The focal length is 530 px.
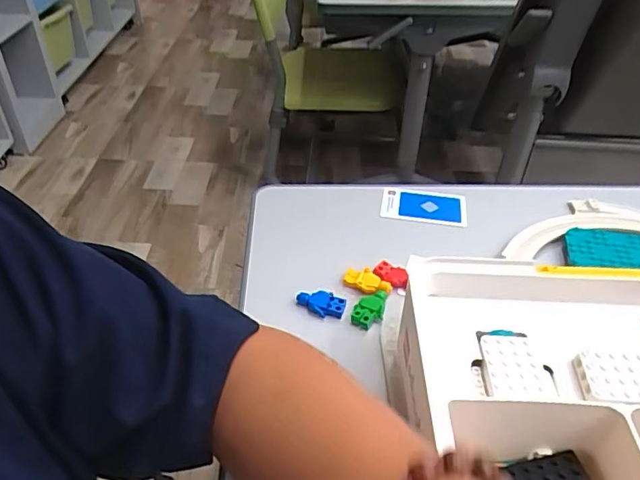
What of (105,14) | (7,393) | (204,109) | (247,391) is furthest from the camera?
(105,14)

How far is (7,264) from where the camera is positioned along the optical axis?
20.0 cm

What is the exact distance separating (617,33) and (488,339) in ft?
2.81

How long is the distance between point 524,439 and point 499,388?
0.03 m

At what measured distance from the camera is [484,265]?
356mm

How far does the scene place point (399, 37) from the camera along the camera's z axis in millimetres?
1281

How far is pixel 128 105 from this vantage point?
230.3 centimetres

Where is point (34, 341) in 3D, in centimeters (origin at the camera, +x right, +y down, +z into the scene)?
(-11.2, 4.0, 20.6)

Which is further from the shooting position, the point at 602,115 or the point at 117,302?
the point at 602,115

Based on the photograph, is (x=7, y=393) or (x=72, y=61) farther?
(x=72, y=61)

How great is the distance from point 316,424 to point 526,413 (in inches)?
5.04

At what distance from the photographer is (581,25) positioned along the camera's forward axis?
0.99 meters

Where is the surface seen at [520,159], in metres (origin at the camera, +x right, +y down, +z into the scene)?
(0.461, -0.184, 1.229)

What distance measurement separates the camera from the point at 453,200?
561 millimetres

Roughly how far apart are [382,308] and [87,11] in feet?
8.48

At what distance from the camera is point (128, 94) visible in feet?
7.59

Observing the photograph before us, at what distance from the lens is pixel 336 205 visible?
1.972 feet

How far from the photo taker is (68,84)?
233.5 cm

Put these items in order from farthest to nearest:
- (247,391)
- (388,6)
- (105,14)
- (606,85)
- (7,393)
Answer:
(105,14) > (388,6) > (606,85) > (247,391) > (7,393)

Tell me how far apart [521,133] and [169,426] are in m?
1.11

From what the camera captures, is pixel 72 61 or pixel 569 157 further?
pixel 72 61

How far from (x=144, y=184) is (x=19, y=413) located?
1664 mm

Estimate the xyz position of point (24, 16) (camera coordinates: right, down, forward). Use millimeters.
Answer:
(-985, -745, 1742)
